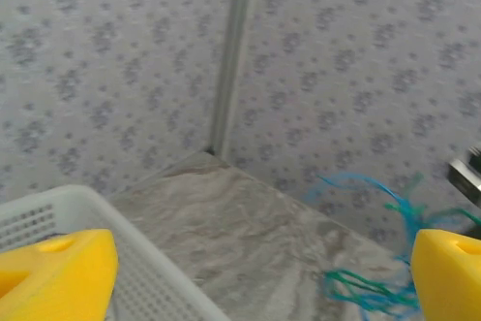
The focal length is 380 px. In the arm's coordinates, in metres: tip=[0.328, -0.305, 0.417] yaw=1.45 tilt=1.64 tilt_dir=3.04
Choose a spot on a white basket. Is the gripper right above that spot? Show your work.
White basket: pixel (162, 287)
Going straight down, the gripper lands: below the image
Error right in the image ≈ -0.066 m
Error up in the image ≈ 0.257 m
Image right, in the arm's axes = (cos(yaw), sin(yaw)) = (cos(1.45), sin(1.45)) = (0.121, 0.993)
Image up, in the arm's axes = (-sin(yaw), cos(yaw)) = (-0.993, 0.121)
Move = error right × image right + error up × image up = -0.066 × (0.121, 0.993) + 0.257 × (-0.993, 0.121) = (-0.263, -0.034) m
Goal = tip + move = (0.328, -0.305) + (-0.263, -0.034) = (0.065, -0.339) m
Length of the move = √((-0.263)² + (-0.034)²) = 0.265 m
Lined up (within 0.02 m)? 0.265 ≥ 0.02, so no
